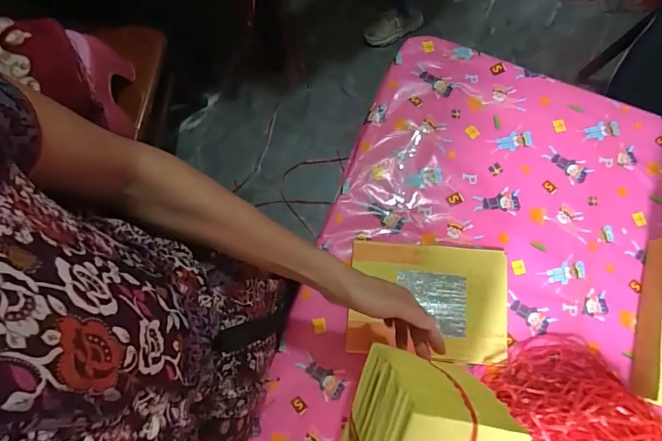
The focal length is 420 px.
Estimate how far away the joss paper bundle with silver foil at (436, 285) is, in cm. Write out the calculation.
Opposite edges: (347, 314), (507, 314)
True size ≈ 23.6 cm
Size in pixels = 507 − 347 = 160 px
Distance from the camera = focal length × true size ÷ size in pixels = 420 × 23.6 ÷ 160 = 62.0 cm
